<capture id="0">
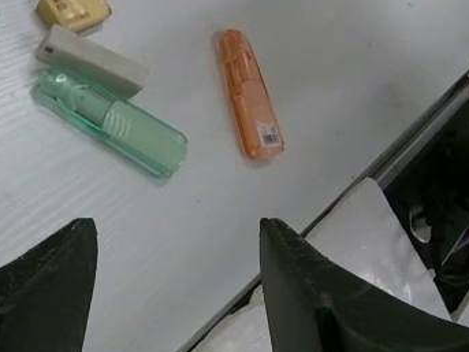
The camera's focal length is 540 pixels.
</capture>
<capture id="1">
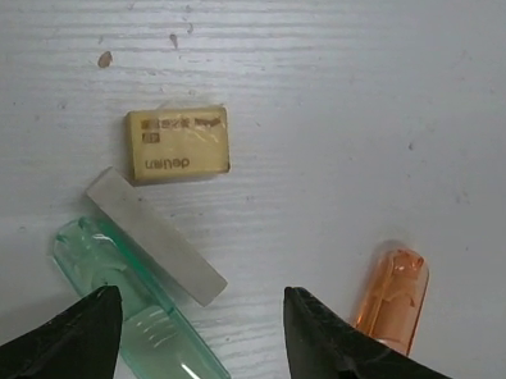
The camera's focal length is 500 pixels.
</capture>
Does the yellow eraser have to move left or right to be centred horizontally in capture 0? Right.
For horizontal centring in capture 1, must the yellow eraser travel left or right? Right.
